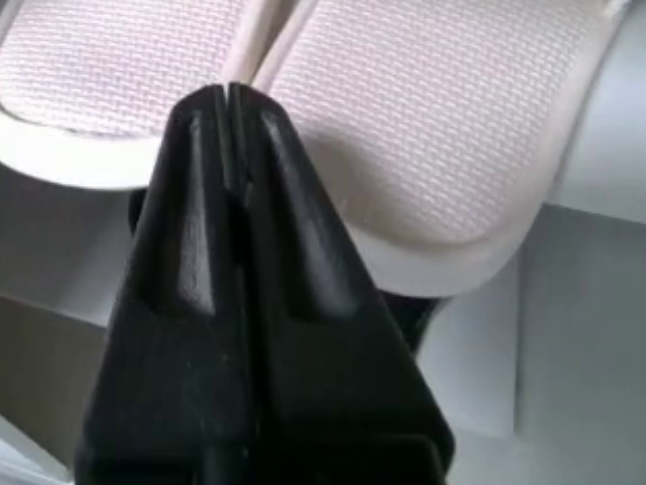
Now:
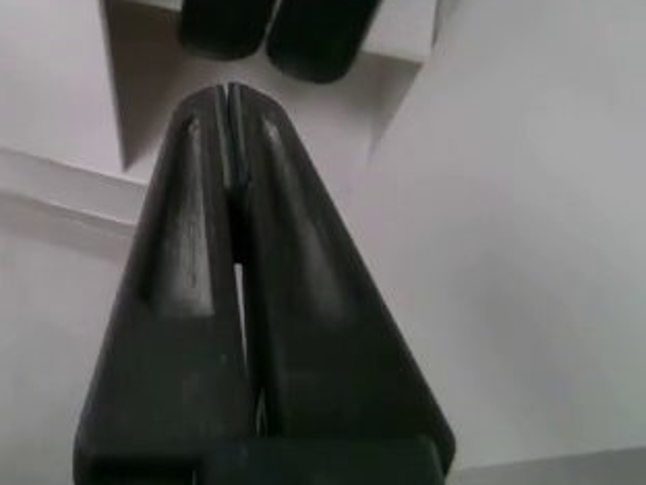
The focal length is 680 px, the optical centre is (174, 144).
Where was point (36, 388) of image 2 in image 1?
out of view
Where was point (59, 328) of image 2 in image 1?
out of view
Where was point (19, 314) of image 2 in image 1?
out of view
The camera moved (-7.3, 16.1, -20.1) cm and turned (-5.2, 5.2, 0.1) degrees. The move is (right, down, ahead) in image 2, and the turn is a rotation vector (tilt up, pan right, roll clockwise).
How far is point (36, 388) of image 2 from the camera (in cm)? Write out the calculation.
In image 1: out of view, so can't triangulate
Depth by eye ≈ 78.0 cm
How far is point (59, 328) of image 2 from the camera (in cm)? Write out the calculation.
In image 1: out of view, so can't triangulate
Depth by eye ≈ 81.5 cm
